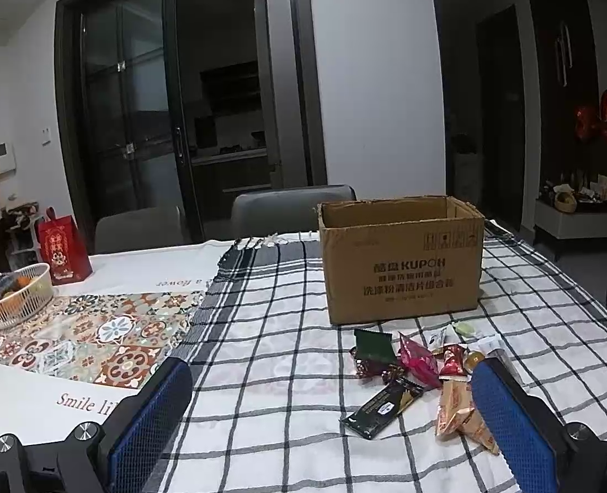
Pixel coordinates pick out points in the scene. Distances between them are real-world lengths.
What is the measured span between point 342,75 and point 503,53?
215.8cm

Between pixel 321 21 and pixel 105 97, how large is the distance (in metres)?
1.294

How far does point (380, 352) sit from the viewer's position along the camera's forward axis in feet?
1.251

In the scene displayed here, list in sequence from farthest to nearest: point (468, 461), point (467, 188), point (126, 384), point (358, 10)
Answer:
point (467, 188) > point (358, 10) > point (126, 384) > point (468, 461)

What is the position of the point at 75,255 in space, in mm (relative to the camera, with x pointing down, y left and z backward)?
(15, 640, -796)

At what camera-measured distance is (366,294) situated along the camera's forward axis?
46.7cm

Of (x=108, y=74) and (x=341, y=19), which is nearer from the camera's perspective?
(x=341, y=19)

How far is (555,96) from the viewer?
1896 millimetres

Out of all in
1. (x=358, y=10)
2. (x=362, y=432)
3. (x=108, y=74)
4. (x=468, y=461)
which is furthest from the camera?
(x=108, y=74)

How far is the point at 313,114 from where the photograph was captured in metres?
1.513

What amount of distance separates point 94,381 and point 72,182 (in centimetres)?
183.4

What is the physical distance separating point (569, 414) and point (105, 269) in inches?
41.67

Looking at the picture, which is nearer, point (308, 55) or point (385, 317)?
point (385, 317)

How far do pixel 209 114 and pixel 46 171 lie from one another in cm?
232.1

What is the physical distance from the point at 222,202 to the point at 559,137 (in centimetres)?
337.5

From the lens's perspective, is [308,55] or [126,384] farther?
[308,55]

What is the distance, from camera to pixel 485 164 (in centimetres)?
325.4

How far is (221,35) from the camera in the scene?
10.451ft

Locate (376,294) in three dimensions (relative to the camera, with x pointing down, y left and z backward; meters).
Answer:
(0.067, -0.103, -0.467)

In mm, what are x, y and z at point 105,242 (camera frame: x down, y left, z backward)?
(-20, 675, -1013)

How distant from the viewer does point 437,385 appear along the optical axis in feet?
1.118

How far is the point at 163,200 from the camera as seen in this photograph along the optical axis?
6.051ft

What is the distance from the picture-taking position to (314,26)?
1.350m
